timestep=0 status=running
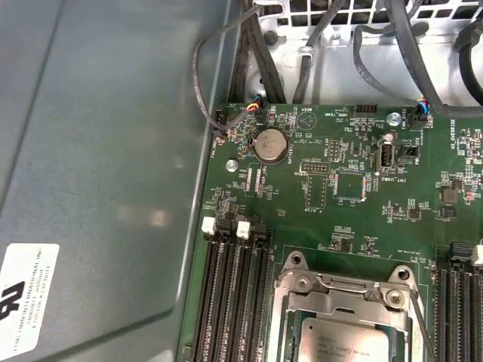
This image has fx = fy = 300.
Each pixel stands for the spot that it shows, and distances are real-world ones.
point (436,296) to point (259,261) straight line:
7.9 centimeters
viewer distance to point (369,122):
15.1 centimeters
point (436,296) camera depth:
12.9 centimeters
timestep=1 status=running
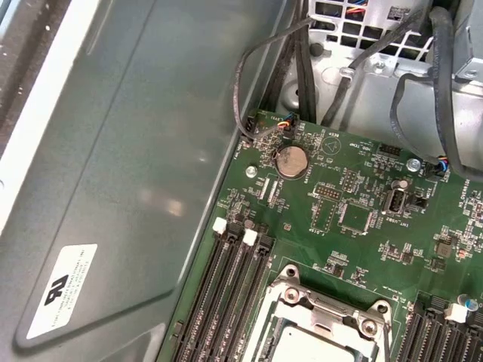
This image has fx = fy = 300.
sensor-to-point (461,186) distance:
14.1 centimeters
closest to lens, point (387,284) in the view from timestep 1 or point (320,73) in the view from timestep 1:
point (387,284) in the view from timestep 1
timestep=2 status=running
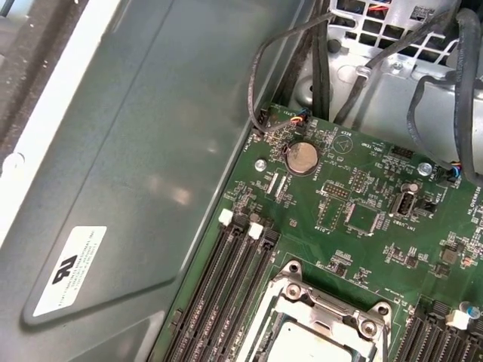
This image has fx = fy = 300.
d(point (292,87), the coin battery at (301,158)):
4.7 centimeters
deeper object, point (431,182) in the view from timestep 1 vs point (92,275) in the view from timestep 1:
point (431,182) in the view from timestep 1
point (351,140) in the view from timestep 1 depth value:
15.1 centimeters
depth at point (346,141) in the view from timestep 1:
15.2 centimeters
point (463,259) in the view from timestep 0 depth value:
12.8 centimeters
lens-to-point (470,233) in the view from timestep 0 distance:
13.3 centimeters
